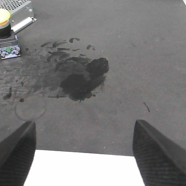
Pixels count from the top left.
Operator: From the camera, how far is the spot at 138,113, in centimetres? No need to be exact.
Robot: 28
Operator: what is distance between the spot at 73,126 and the spot at 152,112
Use centimetres. No need to be exact.
Robot: 11
Operator: How far does the spot at 27,135 sit from the spot at 77,11, in centimetres? No need to be exact.
Robot: 42
Operator: I want the one farther from the camera, the spot at 27,135 or the spot at 77,11.
Robot: spot at 77,11
Operator: camera to the spot at 149,70 distance pls
Use centimetres. No need to be exact.
Robot: 34
Operator: Guess how far the spot at 73,126 is from the lens. Use centimetres. No need to be exact.
Robot: 26
Operator: is the camera less than 13 centimetres away from the spot at 132,86
Robot: No.
Operator: What distance is the spot at 152,112 from the camera at, in centimetres? No need to be exact.
Robot: 28
